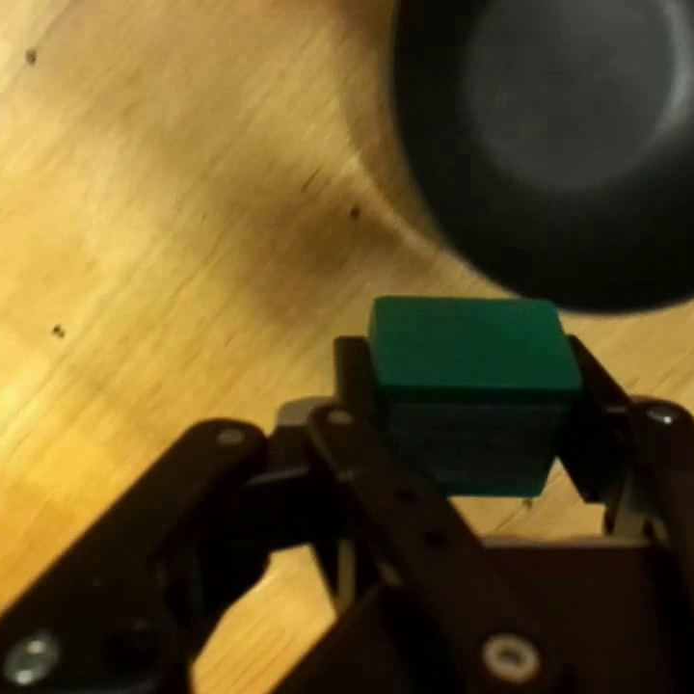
the bowl at 639,232 is the destination; in depth from the camera, the green block at 475,342 goes farther
The bowl at 639,232 is placed, relative to the green block at 475,342, to the right in this shot.
the on-screen vertical direction for getting the bowl at 639,232 to the green block at 475,342 is down
